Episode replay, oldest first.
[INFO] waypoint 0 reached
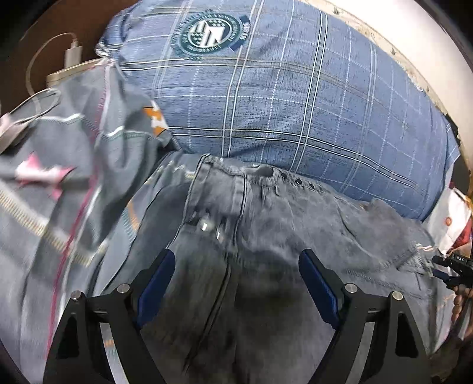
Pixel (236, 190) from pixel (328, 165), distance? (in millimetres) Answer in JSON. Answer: {"answer_mm": 264}
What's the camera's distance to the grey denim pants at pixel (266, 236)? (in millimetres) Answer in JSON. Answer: {"answer_mm": 204}
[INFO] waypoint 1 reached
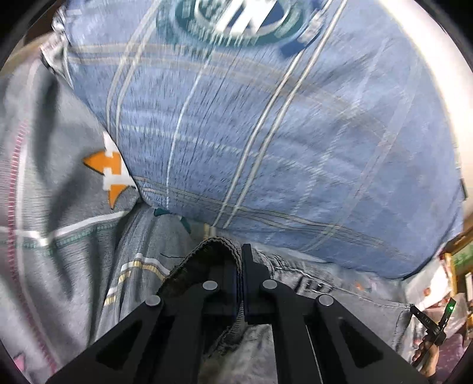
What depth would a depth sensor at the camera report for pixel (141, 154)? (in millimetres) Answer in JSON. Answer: {"answer_mm": 163}
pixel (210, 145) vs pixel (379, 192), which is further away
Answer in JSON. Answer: {"answer": "pixel (379, 192)"}
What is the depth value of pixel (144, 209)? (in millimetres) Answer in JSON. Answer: {"answer_mm": 218}
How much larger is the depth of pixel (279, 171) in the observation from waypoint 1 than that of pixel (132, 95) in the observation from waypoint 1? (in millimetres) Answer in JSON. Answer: {"answer_mm": 53}
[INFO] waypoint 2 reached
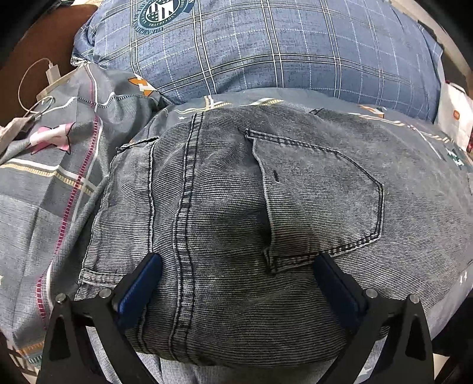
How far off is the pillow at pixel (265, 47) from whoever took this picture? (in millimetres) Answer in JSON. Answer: {"answer_mm": 275}
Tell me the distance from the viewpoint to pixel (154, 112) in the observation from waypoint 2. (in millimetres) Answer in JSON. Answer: {"answer_mm": 305}
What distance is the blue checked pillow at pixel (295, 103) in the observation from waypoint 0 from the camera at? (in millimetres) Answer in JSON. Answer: {"answer_mm": 305}
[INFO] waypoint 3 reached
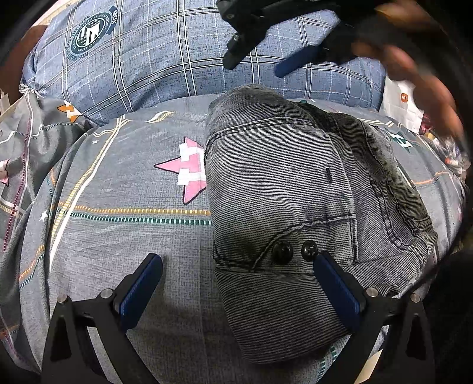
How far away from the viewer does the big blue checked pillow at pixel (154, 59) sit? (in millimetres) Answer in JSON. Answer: {"answer_mm": 268}
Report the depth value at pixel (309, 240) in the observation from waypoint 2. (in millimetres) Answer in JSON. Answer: {"answer_mm": 101}
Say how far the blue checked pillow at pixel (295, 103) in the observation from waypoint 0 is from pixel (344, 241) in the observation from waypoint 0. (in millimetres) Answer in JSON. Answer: {"answer_mm": 265}
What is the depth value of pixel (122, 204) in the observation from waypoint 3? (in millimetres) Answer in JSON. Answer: {"answer_mm": 144}
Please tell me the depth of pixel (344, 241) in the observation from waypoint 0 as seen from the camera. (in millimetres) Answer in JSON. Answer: {"answer_mm": 210}
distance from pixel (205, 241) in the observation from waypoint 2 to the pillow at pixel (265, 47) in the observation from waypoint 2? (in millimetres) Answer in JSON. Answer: {"answer_mm": 398}
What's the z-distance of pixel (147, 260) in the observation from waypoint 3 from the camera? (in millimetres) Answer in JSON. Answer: {"answer_mm": 95}
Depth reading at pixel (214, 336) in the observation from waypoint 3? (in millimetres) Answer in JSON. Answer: {"answer_mm": 88}
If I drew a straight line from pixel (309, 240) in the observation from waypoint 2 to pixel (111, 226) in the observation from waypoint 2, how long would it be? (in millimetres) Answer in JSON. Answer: {"answer_mm": 141}
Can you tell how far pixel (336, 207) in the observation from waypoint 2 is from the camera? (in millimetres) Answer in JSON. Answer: {"answer_mm": 118}
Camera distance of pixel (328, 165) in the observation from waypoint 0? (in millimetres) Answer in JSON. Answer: {"answer_mm": 366}
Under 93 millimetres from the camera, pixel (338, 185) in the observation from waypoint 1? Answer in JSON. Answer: {"answer": false}
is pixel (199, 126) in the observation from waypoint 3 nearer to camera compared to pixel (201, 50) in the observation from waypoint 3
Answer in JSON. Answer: {"answer": true}
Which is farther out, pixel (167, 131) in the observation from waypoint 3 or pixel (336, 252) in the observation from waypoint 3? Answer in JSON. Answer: {"answer": "pixel (167, 131) in the observation from waypoint 3"}
